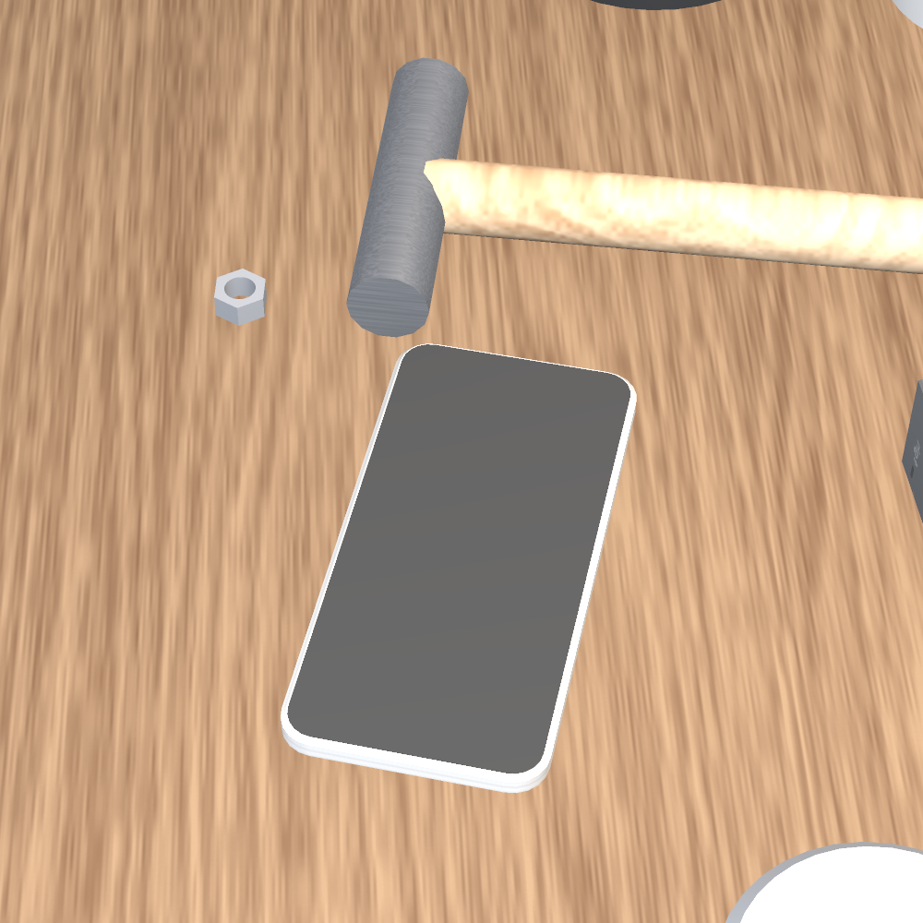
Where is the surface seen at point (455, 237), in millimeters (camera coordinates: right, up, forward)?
(-2, 76, 859)

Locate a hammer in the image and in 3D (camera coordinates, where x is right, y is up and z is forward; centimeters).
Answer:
(582, 209), at (4.0, 8.3, 83.8)

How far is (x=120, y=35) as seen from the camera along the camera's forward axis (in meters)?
0.930

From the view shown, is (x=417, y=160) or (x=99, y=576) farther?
(x=417, y=160)

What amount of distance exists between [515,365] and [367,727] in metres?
0.148

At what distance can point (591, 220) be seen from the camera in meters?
0.838

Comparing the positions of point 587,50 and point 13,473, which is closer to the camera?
point 13,473

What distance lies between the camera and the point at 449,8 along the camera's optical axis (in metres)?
0.941

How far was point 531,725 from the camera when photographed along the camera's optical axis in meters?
0.715

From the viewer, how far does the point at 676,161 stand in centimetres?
88.6

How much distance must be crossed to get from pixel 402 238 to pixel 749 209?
0.115 meters

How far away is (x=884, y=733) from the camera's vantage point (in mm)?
724

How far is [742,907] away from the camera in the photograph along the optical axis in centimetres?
64.7

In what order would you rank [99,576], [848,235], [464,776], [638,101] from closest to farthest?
[464,776] < [99,576] < [848,235] < [638,101]

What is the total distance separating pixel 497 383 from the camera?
80.3cm

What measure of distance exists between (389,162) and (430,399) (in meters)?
0.095

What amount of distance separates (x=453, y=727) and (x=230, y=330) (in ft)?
0.591

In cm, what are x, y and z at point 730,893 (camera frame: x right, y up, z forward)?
(7.3, -11.7, 68.8)
